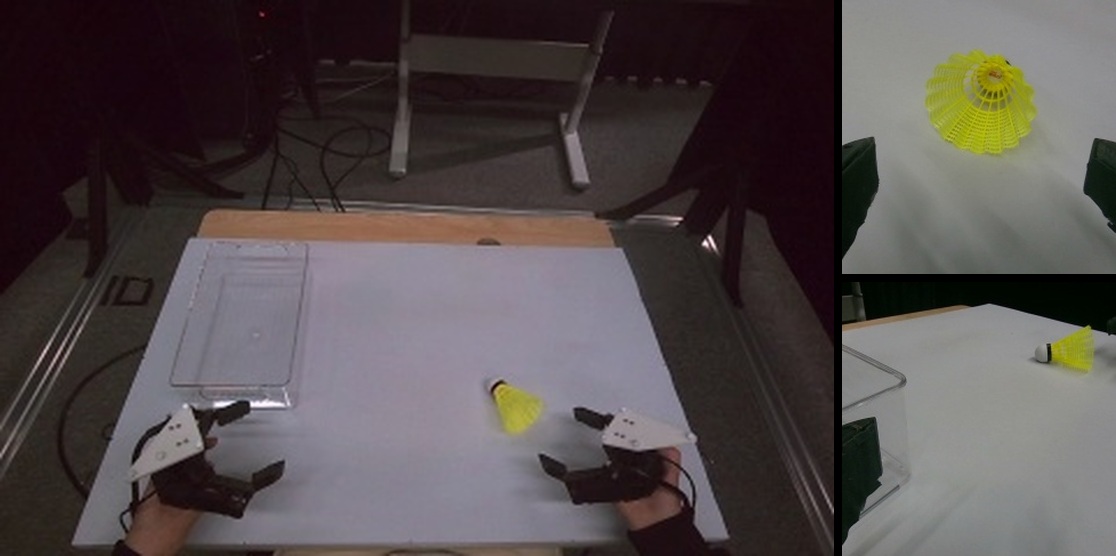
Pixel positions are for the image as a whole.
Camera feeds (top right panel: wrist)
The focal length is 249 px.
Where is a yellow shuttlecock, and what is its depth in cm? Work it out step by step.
Position in the image: (980, 103)
Opposite edges: (980, 51), (980, 153)
Size in the image = 153 - 51 = 102 px
Real size: about 6.7 cm
Distance = focal length * real size / size in the image = 249 * 6.7 / 102 = 16.4 cm
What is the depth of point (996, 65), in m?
0.17
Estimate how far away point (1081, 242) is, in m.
0.12
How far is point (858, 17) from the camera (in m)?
0.29
